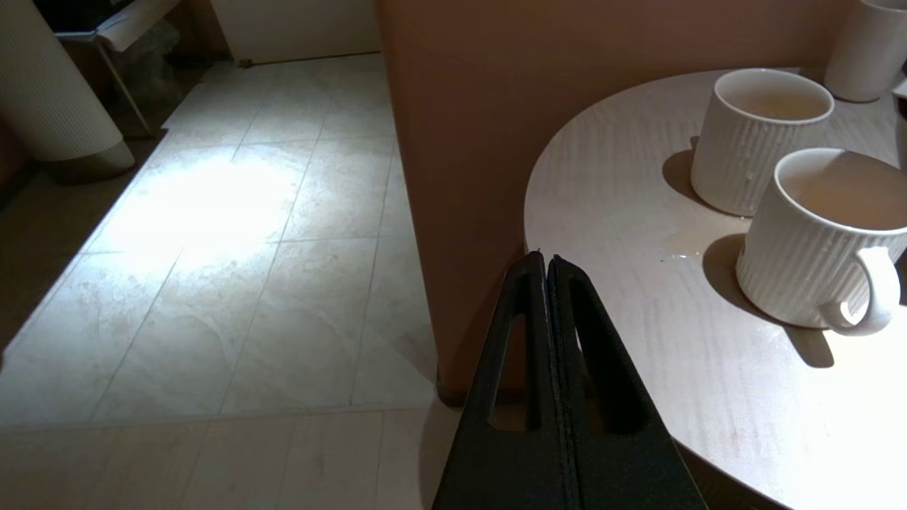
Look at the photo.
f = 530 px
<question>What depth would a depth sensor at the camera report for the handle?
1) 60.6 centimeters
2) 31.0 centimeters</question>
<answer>2</answer>
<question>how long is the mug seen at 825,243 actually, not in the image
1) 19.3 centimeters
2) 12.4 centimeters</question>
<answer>2</answer>
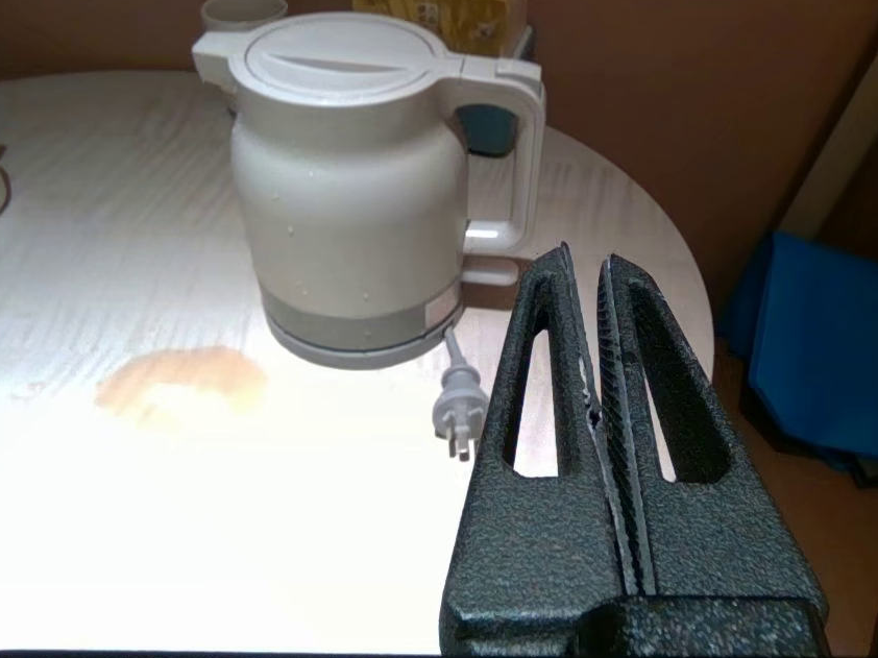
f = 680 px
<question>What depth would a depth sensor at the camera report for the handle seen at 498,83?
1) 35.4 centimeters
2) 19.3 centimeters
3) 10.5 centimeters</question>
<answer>1</answer>
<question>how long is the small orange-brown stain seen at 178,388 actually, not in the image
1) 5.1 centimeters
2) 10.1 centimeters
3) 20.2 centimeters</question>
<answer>2</answer>
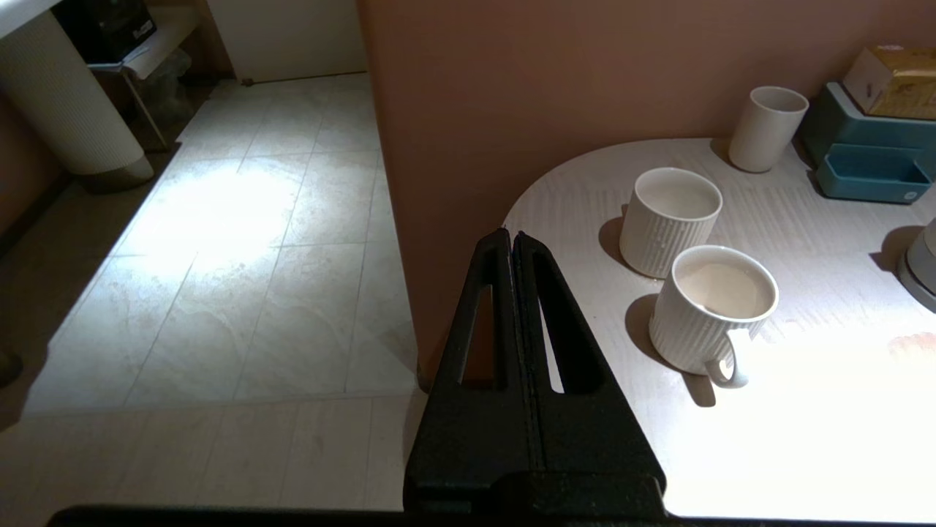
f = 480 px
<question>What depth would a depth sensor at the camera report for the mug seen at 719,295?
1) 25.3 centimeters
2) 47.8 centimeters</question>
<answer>2</answer>
